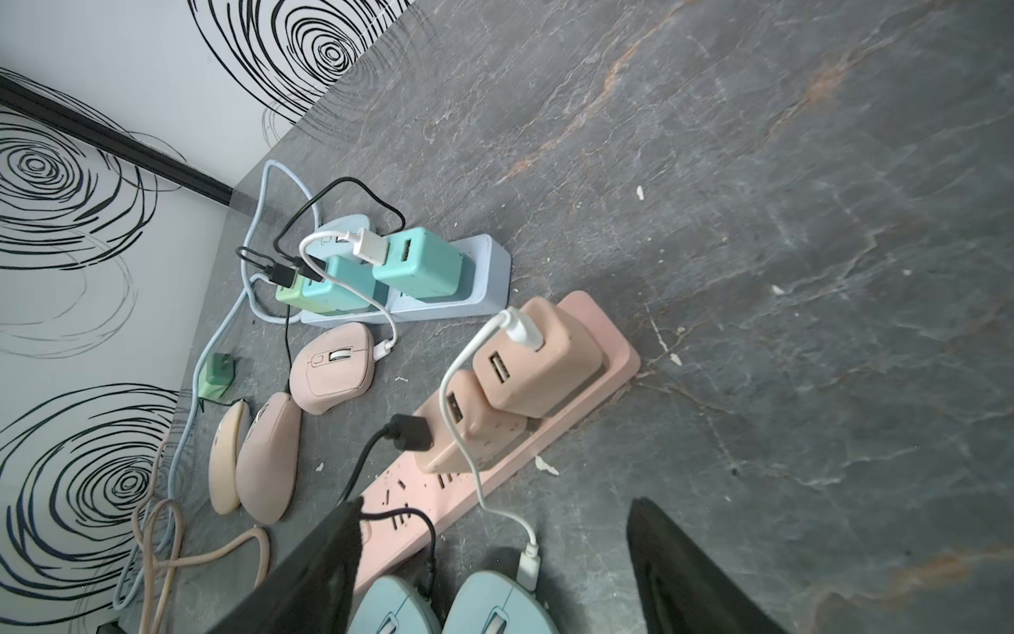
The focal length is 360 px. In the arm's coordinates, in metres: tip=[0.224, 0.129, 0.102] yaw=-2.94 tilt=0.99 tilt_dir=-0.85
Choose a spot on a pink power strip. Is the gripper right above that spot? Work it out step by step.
Pink power strip: pixel (441, 496)
Going straight down, the gripper lands at: (622, 490)
Gap right in the image ≈ -0.089 m
Gap up in the image ≈ -0.005 m
Image right, in the arm's axes = (cos(yaw), sin(yaw)) = (cos(-2.94), sin(-2.94)) = (-0.980, -0.200)
Image up, in the arm's axes = (-sin(yaw), cos(yaw)) = (0.200, -0.980)
Move = gap right · image right + gap up · image up = -0.089 · (-0.980, -0.200) + (-0.005) · (0.200, -0.980) = (0.086, 0.023) m
New position = tip + move = (0.224, 0.129) + (0.086, 0.023) = (0.310, 0.152) m
Distance to move = √(0.086² + 0.023²) = 0.089 m
Lined up (within 0.02 m)? 0.089 ≥ 0.02, so no
